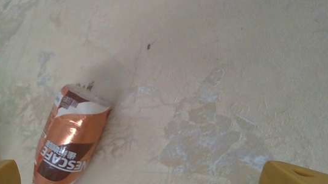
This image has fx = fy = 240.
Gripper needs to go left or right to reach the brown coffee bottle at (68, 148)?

Left.

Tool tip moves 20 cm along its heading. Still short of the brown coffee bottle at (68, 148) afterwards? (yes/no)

No.

